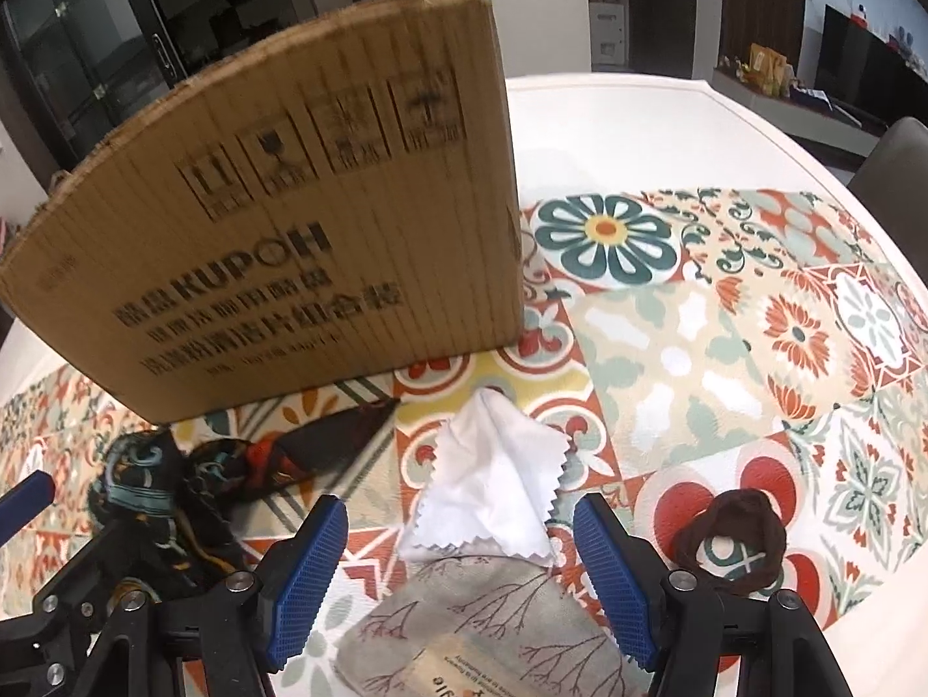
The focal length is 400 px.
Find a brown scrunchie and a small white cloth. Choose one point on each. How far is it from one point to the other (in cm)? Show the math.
Brown scrunchie: at (744, 516), depth ≈ 12.0 cm
Small white cloth: at (487, 498), depth ≈ 13.1 cm
Gap in the image plane ≈ 10.0 cm
Depth gap = 13.1 − 12.0 = 1.1 cm
Total distance = √(gap in the image plane² + depth gap²) = √(10.0² + 1.1²) = 10.1 cm
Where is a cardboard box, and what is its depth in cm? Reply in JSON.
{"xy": [307, 216], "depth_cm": 10.8}
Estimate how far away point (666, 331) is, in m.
0.182
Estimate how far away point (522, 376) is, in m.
0.183
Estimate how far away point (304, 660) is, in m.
0.133
